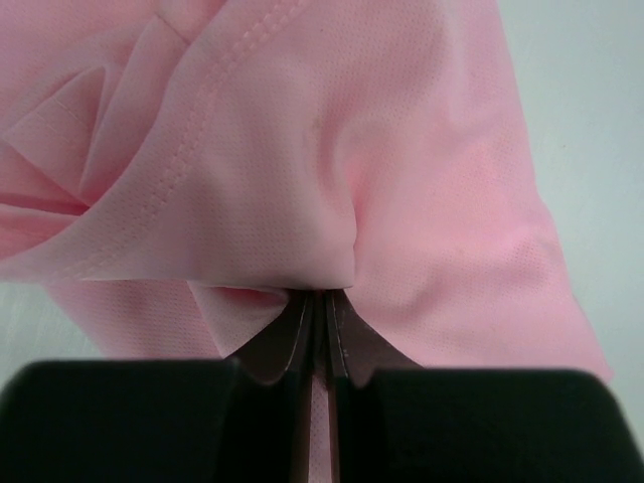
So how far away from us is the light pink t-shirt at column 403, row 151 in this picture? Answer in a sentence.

In this image, the depth of the light pink t-shirt at column 403, row 151 is roughly 14.1 cm.

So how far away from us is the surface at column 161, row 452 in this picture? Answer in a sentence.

In this image, the depth of the surface at column 161, row 452 is roughly 2.9 cm.

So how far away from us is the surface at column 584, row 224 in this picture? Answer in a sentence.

In this image, the depth of the surface at column 584, row 224 is roughly 19.4 cm.

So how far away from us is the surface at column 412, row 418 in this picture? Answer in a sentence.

In this image, the depth of the surface at column 412, row 418 is roughly 3.0 cm.

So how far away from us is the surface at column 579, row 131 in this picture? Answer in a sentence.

In this image, the depth of the surface at column 579, row 131 is roughly 18.4 cm.

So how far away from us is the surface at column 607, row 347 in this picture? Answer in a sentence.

In this image, the depth of the surface at column 607, row 347 is roughly 21.3 cm.

